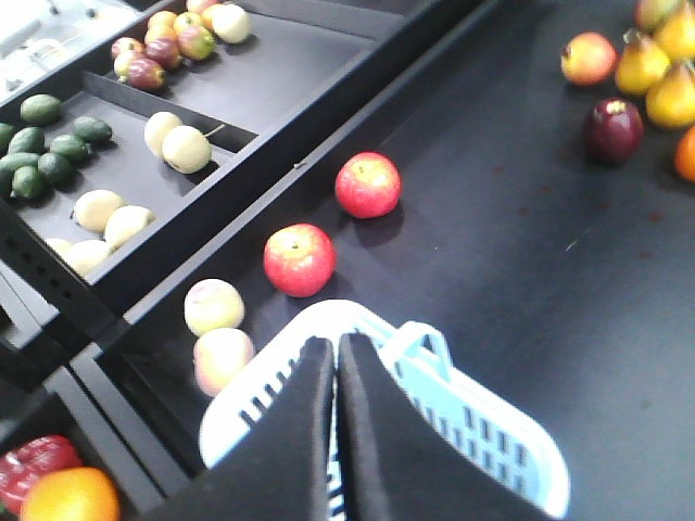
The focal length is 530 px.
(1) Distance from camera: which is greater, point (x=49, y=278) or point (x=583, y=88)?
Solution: point (x=583, y=88)
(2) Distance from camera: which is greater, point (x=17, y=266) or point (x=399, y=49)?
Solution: point (x=399, y=49)
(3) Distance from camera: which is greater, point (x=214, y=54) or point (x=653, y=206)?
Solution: point (x=214, y=54)
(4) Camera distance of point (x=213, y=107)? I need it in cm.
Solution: 110.2 centimetres
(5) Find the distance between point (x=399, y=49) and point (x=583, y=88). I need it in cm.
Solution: 32.6 centimetres
